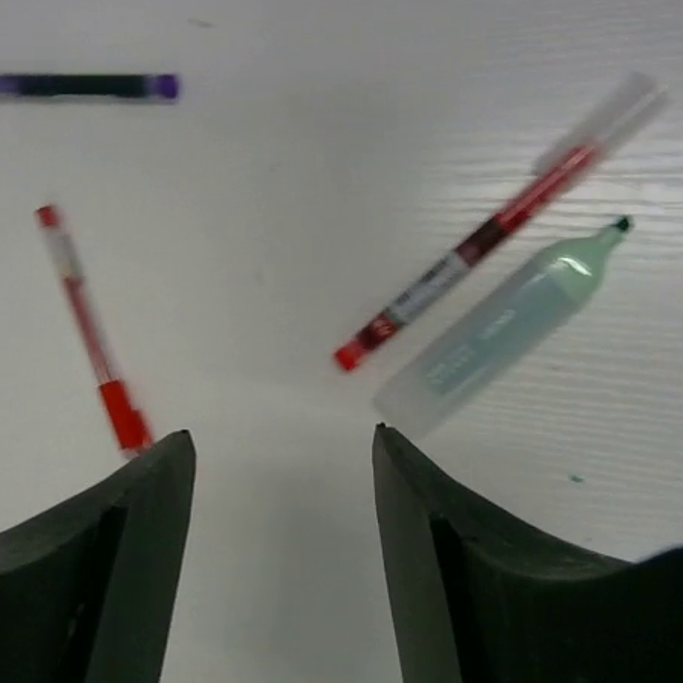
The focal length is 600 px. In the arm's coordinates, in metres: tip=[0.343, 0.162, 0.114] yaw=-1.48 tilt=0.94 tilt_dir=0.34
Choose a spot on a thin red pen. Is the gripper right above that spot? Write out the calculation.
Thin red pen: at (126, 421)
Where the gripper would land: (361, 421)
Gap right in the image: about -0.099 m
Gap up in the image: about -0.001 m
Image right, in the arm's axes = (cos(yaw), sin(yaw)) = (cos(-1.48), sin(-1.48)) = (0.091, -0.996)
Image up, in the arm's axes = (-sin(yaw), cos(yaw)) = (0.996, 0.091)
Move = gap right * image right + gap up * image up = -0.099 * (0.091, -0.996) + (-0.001) * (0.996, 0.091) = (-0.010, 0.099) m
Target = tip + move = (0.343, 0.162) + (-0.010, 0.099) = (0.333, 0.261) m
Length of the move = sqrt((-0.010)^2 + 0.099^2) = 0.100 m
Lined up (within 0.02 m)? 0.100 >= 0.02, so no
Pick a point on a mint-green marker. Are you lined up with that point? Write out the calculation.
Mint-green marker: at (562, 276)
Where the gripper would land: (361, 421)
Gap right in the image: about 0.072 m
Gap up in the image: about 0.050 m
Image right, in the arm's axes = (cos(yaw), sin(yaw)) = (cos(-1.48), sin(-1.48)) = (0.091, -0.996)
Image up, in the arm's axes = (-sin(yaw), cos(yaw)) = (0.996, 0.091)
Move = gap right * image right + gap up * image up = 0.072 * (0.091, -0.996) + 0.050 * (0.996, 0.091) = (0.056, -0.067) m
Target = tip + move = (0.343, 0.162) + (0.056, -0.067) = (0.399, 0.095) m
Length of the move = sqrt(0.056^2 + (-0.067)^2) = 0.087 m
Lined up (within 0.02 m)? 0.087 >= 0.02, so no
